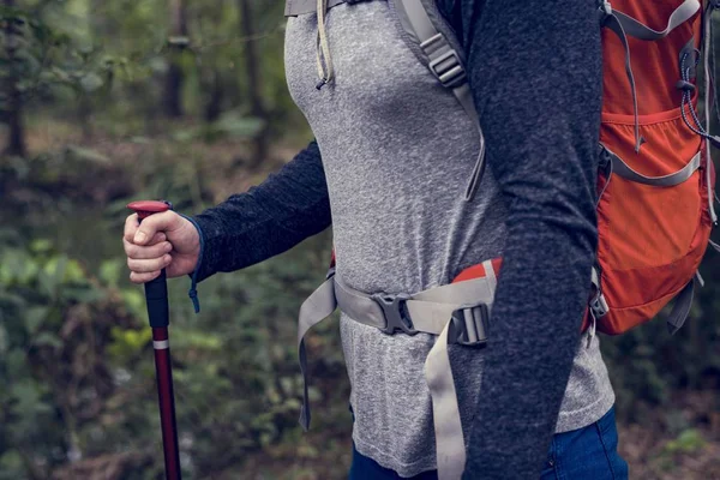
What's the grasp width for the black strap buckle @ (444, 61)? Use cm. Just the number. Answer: 3
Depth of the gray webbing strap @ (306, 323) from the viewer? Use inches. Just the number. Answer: 59
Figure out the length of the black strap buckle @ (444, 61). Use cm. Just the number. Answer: 5
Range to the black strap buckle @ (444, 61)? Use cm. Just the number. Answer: 118
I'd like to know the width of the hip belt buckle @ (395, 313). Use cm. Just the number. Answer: 5
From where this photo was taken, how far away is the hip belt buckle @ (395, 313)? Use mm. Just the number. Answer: 1295
